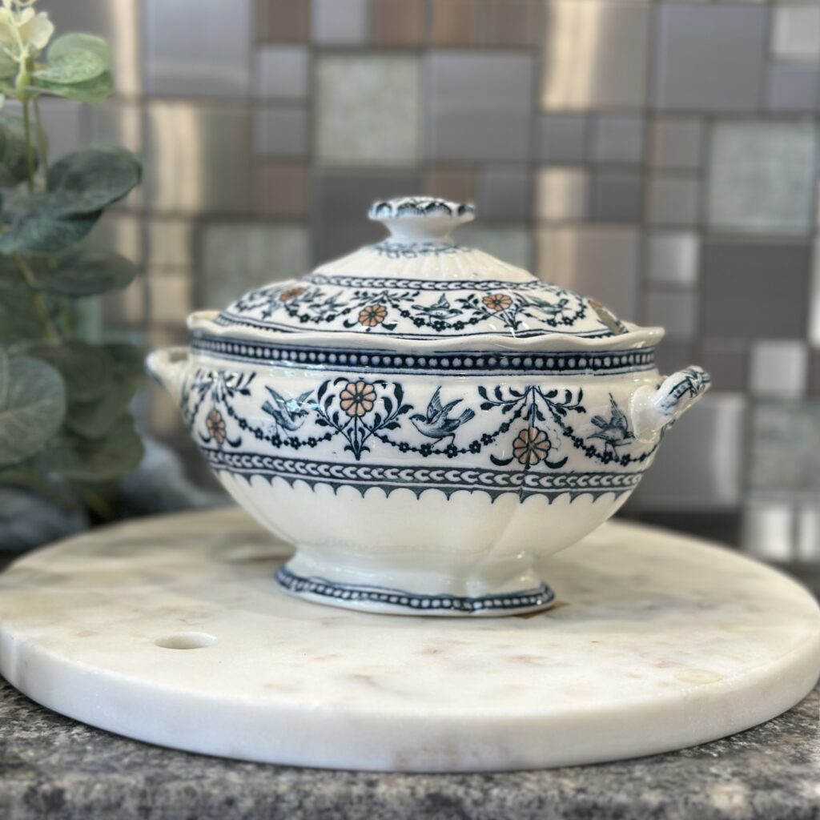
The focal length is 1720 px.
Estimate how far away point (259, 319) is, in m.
0.622
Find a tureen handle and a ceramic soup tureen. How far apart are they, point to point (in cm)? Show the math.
Tureen handle: pixel (420, 218), depth ≈ 63.2 cm
Ceramic soup tureen: pixel (423, 419), depth ≈ 59.1 cm
Offset in the image plane ≈ 7.4 cm
Depth offset = 63.2 - 59.1 = 4.1 cm
Distance = √(offset in the image plane² + depth offset²) = √(7.4² + 4.1²) = 8.5 cm
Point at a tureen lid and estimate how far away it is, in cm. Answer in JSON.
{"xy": [419, 292], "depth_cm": 61.0}
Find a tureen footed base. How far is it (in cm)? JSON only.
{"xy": [412, 599], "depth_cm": 63.2}
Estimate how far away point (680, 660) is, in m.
0.586
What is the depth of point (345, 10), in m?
0.829
